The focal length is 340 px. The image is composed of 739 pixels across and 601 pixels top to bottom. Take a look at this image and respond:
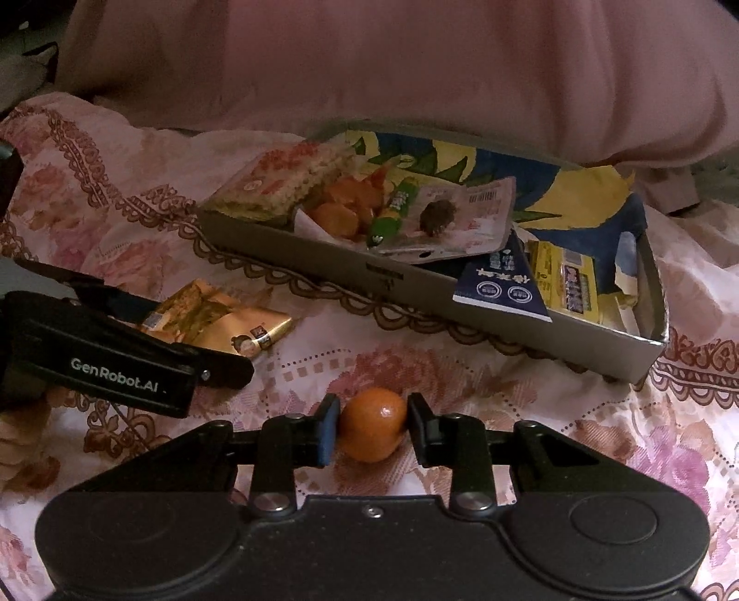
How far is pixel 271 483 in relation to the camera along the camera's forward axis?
2.43 inches

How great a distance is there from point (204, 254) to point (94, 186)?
0.900 ft

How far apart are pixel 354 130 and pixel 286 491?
1.441 ft

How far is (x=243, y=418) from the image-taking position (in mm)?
171

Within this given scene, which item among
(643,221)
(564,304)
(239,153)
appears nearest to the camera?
(564,304)

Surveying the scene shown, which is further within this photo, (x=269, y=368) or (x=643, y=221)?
(x=643, y=221)

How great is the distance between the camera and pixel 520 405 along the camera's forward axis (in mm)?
164

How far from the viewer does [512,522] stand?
0.159ft

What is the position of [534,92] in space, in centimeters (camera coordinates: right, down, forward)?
(20.5, -28.8, 33.6)

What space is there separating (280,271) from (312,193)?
63 mm

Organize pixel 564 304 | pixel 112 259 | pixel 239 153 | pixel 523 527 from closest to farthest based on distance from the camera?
pixel 523 527, pixel 564 304, pixel 112 259, pixel 239 153

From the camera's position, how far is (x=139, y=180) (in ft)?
1.239

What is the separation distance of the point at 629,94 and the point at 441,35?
0.887 feet

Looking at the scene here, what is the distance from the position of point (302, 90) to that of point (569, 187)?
1.506 feet

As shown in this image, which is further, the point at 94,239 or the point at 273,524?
the point at 94,239

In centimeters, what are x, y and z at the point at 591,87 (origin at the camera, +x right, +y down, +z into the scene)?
(25.5, -27.0, 27.4)

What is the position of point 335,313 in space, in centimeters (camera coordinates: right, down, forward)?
(-2.3, -0.4, 21.2)

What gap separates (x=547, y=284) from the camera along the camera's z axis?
0.641 feet

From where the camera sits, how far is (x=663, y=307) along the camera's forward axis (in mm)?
150

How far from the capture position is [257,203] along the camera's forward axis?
0.220 meters

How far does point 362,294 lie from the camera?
22.0 cm

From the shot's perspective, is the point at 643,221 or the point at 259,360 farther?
the point at 643,221

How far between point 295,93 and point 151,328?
1.659 ft
